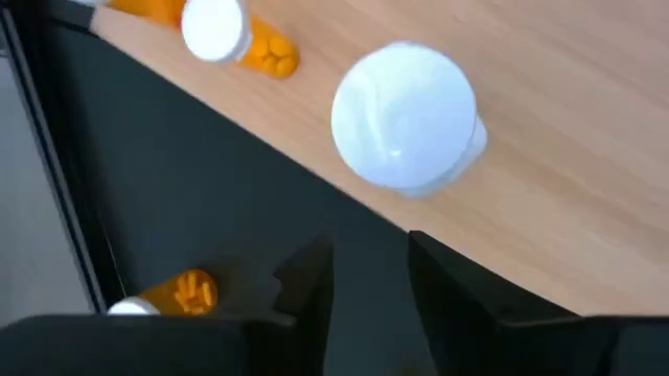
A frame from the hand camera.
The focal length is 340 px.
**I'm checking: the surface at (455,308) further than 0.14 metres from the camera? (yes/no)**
No.

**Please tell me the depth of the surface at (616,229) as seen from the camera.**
0.155 metres.

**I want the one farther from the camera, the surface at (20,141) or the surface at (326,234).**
The surface at (20,141).

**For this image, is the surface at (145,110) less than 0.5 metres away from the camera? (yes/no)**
Yes.

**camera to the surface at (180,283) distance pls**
0.261 metres.

